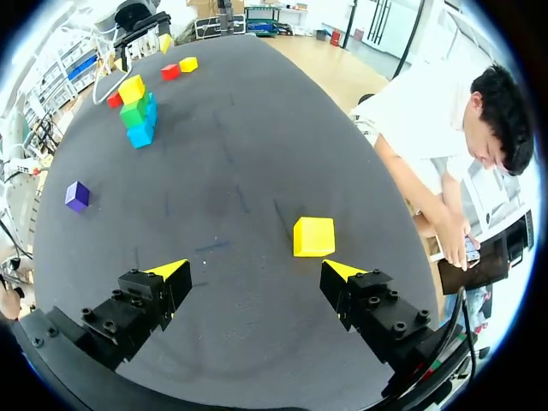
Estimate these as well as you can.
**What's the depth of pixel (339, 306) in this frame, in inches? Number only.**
3.0

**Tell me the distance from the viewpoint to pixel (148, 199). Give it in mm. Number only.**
182

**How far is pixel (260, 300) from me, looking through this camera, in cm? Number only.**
14.5

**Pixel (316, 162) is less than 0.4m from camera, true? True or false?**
true

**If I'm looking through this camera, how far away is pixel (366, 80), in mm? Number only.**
1979

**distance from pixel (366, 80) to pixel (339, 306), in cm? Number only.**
309.4

